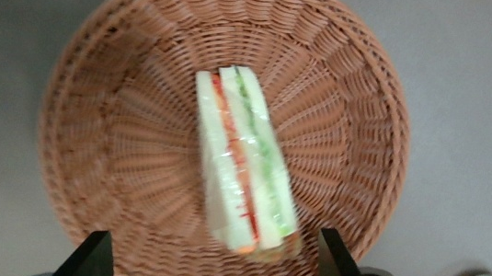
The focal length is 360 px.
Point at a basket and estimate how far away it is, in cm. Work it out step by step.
Location: (120, 122)
Edge pixels: (40, 139), (408, 139)
Apparent size = 408 - 40 = 368 px
Real size ≈ 28.7 cm
Depth = focal length · real size / apparent size = 360 · 28.7 / 368 = 28.1 cm
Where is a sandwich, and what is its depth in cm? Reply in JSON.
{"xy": [240, 163], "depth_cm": 23.9}
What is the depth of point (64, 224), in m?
0.28
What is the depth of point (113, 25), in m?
0.26
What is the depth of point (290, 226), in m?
0.22
